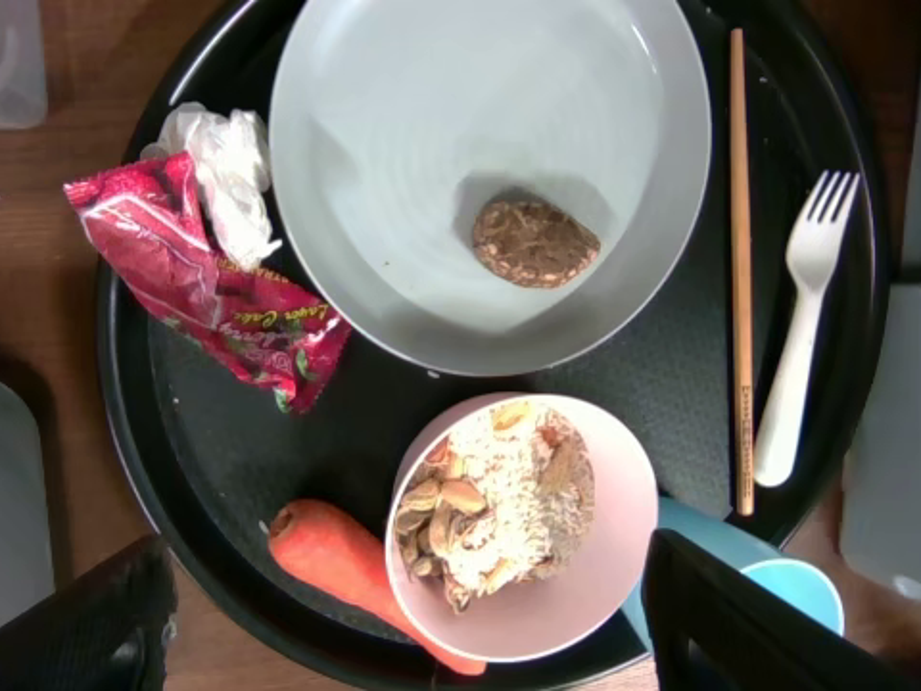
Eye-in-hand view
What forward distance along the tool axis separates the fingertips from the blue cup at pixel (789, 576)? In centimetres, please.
11.8 centimetres forward.
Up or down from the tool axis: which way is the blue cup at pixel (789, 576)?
In the gripper's frame, the vertical direction toward the blue cup at pixel (789, 576) is down.
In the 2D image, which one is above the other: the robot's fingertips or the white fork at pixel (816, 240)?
In the 2D image, the white fork at pixel (816, 240) is above the robot's fingertips.
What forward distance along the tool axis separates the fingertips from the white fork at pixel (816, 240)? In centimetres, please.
22.4 centimetres forward.
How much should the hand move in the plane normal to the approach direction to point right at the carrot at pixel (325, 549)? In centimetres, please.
The in-plane displacement from the gripper axis to the carrot at pixel (325, 549) amounts to 3.6 centimetres to the left and 11.6 centimetres down.
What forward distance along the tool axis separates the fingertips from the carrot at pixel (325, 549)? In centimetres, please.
12.2 centimetres forward.
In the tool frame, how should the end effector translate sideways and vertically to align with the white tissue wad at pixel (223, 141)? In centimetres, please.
Move the gripper 6.7 centimetres to the left and 4.0 centimetres up.
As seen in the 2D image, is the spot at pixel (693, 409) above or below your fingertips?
In the 2D image, the spot at pixel (693, 409) is above the fingertips.
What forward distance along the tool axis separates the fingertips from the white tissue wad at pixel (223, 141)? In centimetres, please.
15.7 centimetres forward.
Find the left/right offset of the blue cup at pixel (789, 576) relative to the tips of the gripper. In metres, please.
Approximately 0.157 metres to the right.
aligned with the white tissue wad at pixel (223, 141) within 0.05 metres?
Nope
